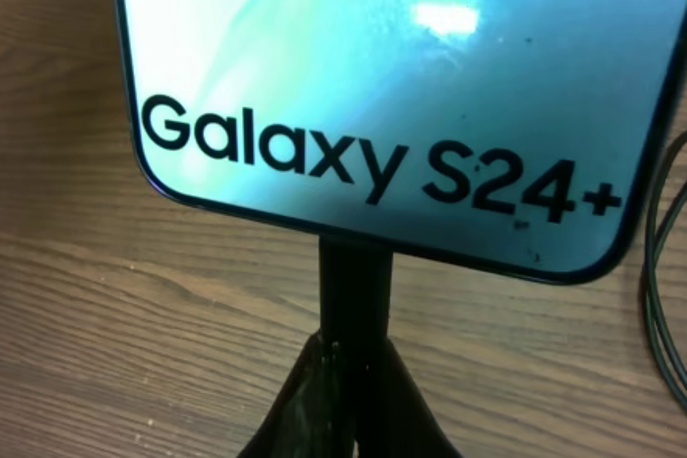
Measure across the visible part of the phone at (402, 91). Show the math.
Real span ≈ 7.2 cm
Opposite edges: (128, 91), (678, 91)
Apparent span = 678 − 128 = 550 px
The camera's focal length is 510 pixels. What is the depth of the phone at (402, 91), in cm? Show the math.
Depth = focal length × real span ÷ apparent span = 510 × 7.2 ÷ 550 = 6.7 cm
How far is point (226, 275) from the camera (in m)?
0.295
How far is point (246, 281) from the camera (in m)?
0.293
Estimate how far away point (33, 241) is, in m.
0.311
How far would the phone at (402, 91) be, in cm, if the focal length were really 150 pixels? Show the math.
Depth = focal length × real span ÷ apparent span = 150 × 7.2 ÷ 550 = 2.0 cm
